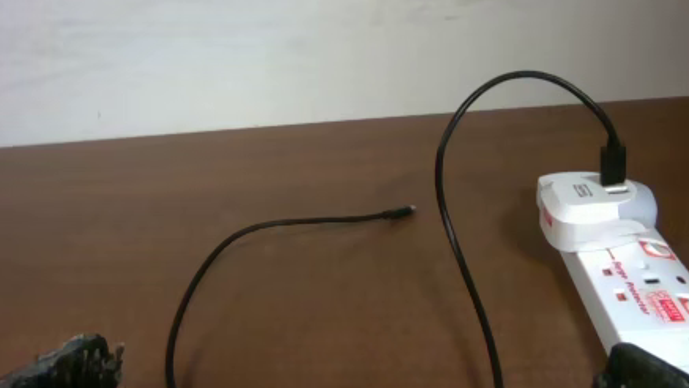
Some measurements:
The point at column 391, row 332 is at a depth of 331 mm.
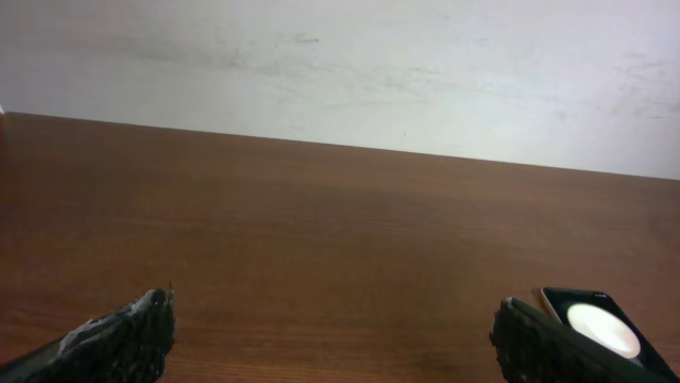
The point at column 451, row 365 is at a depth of 279 mm.
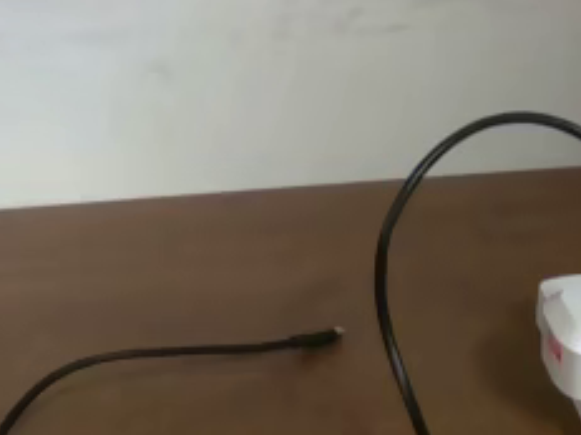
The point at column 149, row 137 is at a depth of 614 mm.
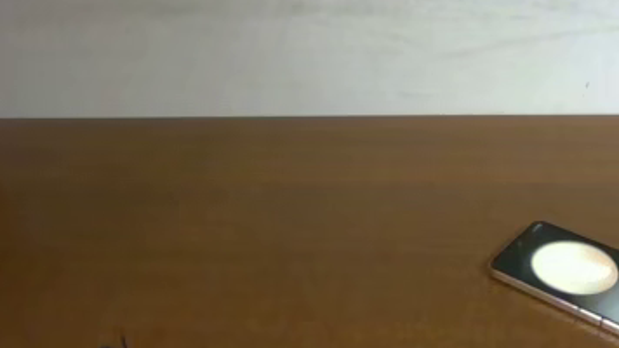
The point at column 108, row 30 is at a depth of 663 mm.
